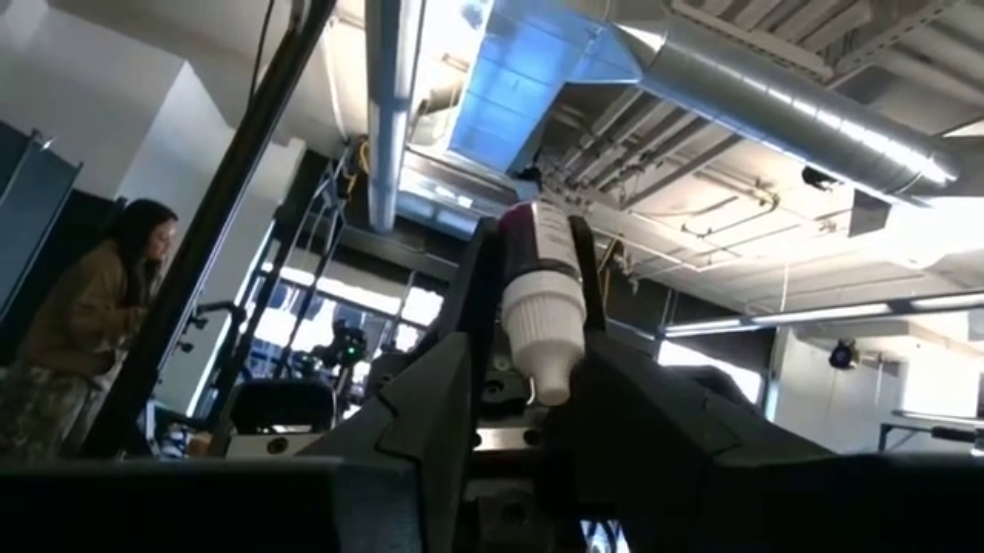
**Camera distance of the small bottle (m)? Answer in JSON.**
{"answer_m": 0.10}

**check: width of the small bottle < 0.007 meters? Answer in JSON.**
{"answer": false}

